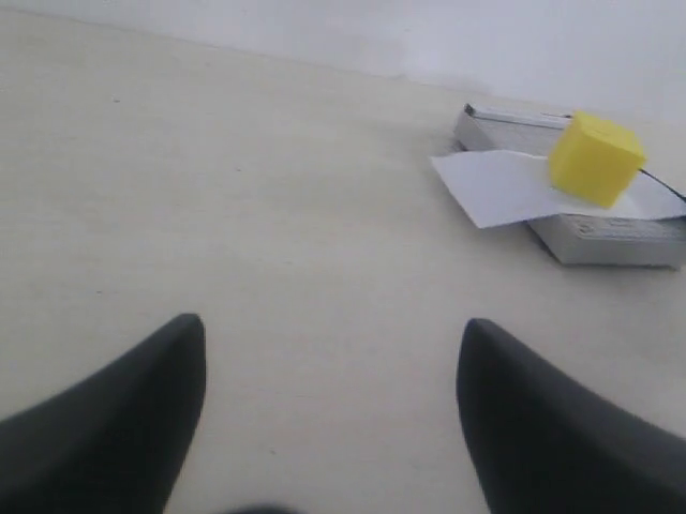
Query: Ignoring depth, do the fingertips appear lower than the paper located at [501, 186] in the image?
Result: yes
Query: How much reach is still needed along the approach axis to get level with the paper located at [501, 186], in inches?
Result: 14.7 in
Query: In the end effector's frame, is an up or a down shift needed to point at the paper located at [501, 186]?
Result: down
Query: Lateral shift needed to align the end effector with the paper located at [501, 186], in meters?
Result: 0.164 m right
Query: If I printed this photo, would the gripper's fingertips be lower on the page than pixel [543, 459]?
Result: no
